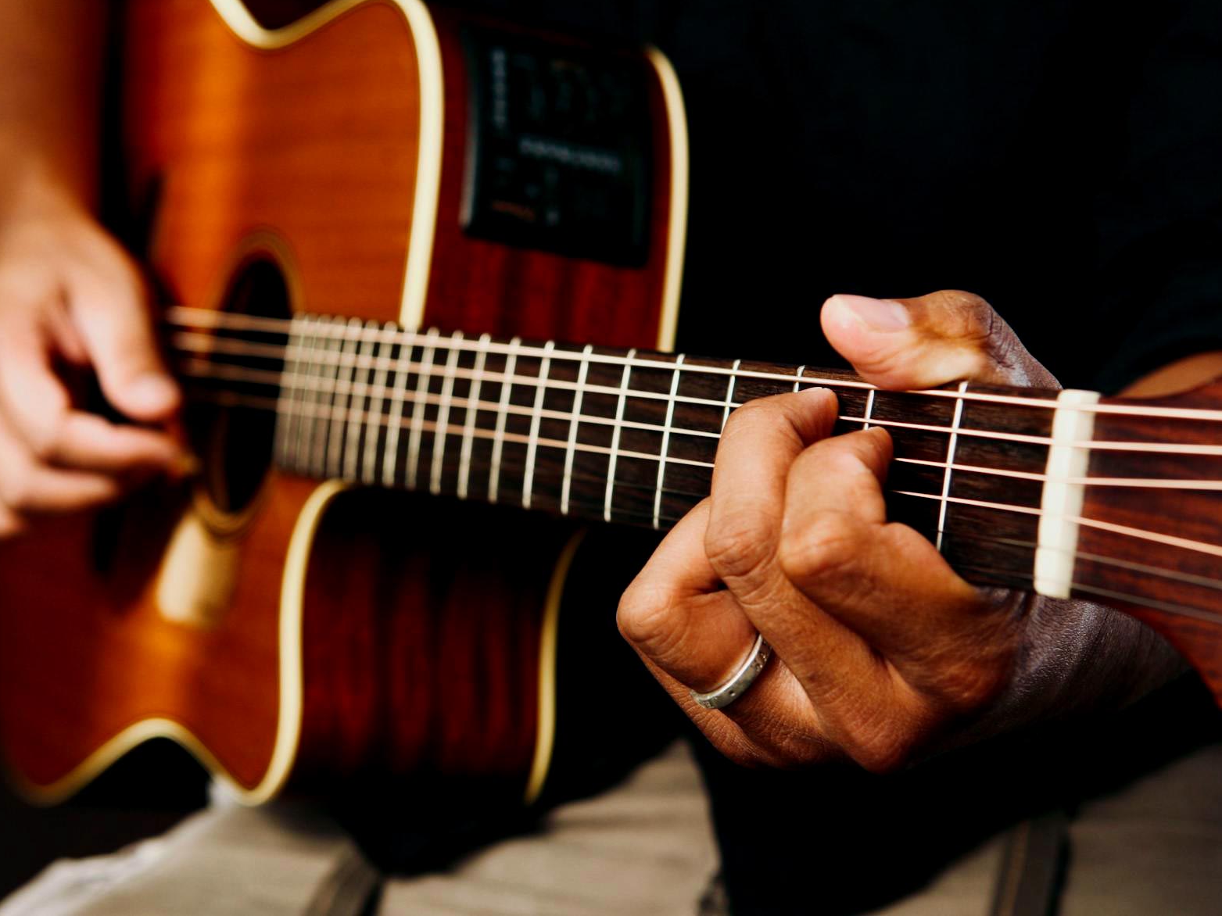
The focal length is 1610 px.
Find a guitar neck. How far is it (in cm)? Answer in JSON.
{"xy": [618, 427], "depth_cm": 41.9}
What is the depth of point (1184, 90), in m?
0.474
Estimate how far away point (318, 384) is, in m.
0.556
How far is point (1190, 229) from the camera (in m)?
0.461
